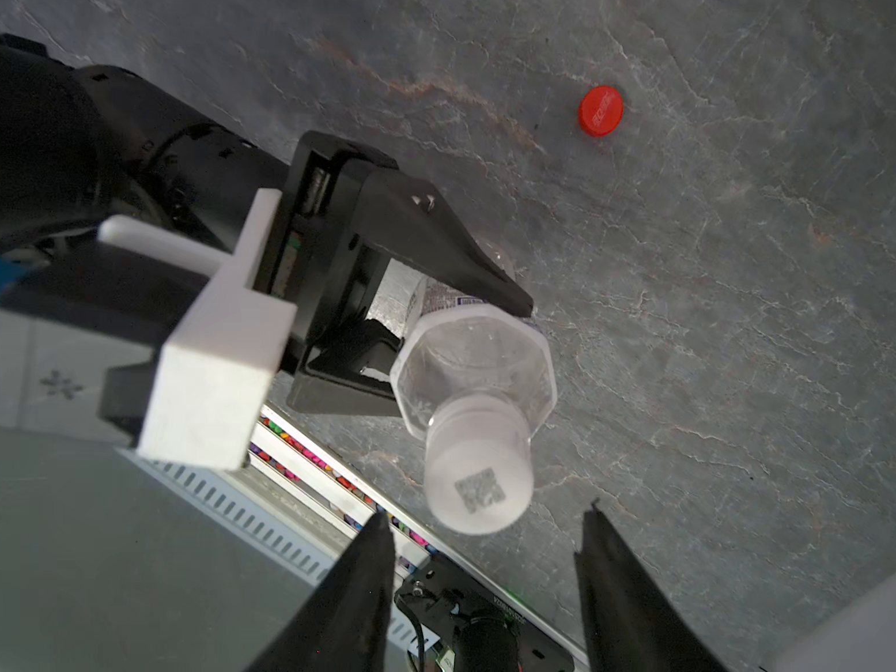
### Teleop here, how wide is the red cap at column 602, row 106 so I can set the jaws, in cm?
Looks like 3.0 centimetres.

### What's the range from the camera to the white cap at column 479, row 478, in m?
0.102 metres from the camera.

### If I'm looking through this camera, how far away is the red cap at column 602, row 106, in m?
I'd estimate 0.265 metres.

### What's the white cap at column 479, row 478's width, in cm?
The white cap at column 479, row 478: about 2.8 centimetres.

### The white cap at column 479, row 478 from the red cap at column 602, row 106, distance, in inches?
Around 9.9 inches.

